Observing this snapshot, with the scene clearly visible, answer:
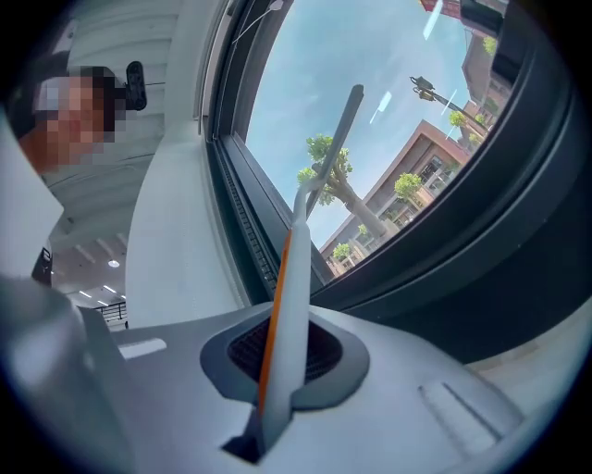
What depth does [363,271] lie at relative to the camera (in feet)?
0.376

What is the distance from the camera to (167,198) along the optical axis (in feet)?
1.066

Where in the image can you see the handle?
(298, 279)

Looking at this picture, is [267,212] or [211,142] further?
[211,142]

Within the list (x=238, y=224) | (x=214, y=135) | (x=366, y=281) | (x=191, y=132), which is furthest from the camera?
(x=191, y=132)

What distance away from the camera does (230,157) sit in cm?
42.2

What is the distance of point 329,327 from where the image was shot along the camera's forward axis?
0.071 metres

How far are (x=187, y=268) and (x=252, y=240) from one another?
154 millimetres

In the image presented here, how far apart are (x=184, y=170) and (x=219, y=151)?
0.152 m

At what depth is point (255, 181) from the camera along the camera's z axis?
38.3 cm

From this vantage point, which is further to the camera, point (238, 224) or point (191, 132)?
point (191, 132)

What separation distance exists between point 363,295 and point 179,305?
29.8 centimetres

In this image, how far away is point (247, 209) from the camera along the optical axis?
0.314 metres

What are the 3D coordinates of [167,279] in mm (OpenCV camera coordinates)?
(-250, 91, 218)

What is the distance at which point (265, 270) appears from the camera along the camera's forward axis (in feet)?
0.802

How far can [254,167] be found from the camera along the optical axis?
44.2 centimetres

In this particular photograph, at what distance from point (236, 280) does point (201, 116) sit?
828mm

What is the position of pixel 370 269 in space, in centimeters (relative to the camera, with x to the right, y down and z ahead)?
(6.7, 3.1, 10.9)
